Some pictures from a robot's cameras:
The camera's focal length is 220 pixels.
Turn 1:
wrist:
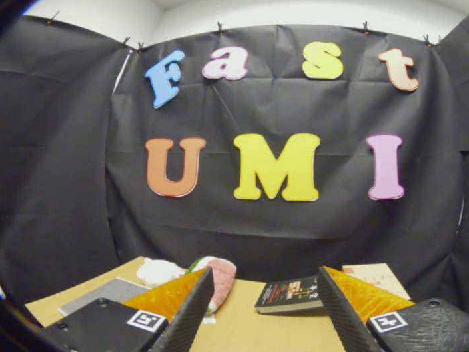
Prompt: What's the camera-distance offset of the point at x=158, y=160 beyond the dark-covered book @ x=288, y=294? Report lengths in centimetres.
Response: 49.8

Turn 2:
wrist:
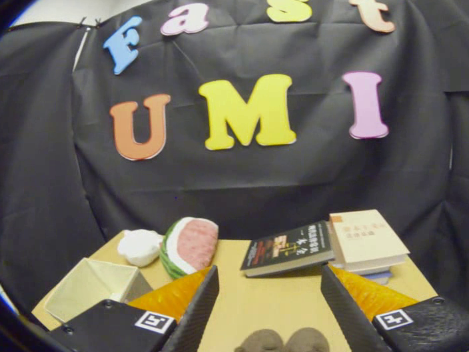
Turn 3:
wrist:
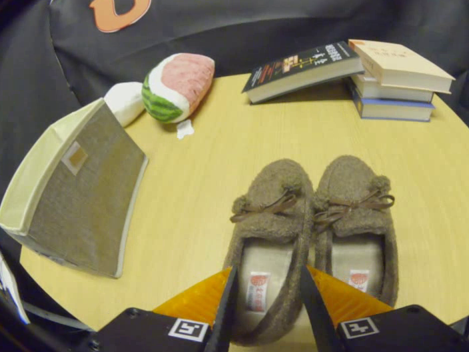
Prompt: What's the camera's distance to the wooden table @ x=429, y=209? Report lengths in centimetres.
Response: 18.4

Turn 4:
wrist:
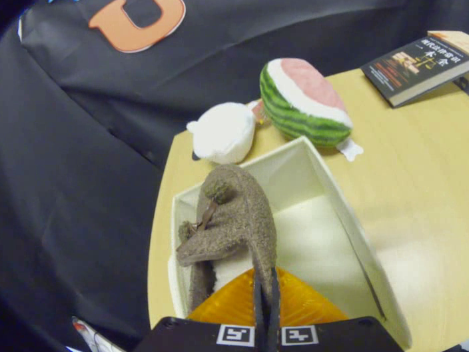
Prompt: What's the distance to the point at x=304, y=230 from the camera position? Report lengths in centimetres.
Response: 32.8

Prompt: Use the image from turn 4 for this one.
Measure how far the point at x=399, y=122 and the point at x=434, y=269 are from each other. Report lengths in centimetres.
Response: 33.9

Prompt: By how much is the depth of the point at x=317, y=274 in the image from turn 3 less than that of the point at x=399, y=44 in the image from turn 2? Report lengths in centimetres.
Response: 40.8

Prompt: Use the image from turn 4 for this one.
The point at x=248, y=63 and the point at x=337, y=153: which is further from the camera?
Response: point at x=248, y=63

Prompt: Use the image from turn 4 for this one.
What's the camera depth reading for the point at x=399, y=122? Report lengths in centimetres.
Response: 33.6

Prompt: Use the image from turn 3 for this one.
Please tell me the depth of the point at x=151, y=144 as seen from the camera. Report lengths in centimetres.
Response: 46.8

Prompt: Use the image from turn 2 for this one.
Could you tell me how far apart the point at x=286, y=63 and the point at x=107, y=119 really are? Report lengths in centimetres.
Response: 89.7

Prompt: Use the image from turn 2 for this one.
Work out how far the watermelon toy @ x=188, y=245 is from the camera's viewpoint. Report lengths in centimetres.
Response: 57.7

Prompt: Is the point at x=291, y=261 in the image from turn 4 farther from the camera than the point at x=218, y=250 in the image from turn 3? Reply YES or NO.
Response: YES

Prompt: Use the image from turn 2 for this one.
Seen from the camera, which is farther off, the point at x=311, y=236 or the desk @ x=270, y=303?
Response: point at x=311, y=236

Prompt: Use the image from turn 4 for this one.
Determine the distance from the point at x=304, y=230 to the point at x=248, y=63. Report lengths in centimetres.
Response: 59.7

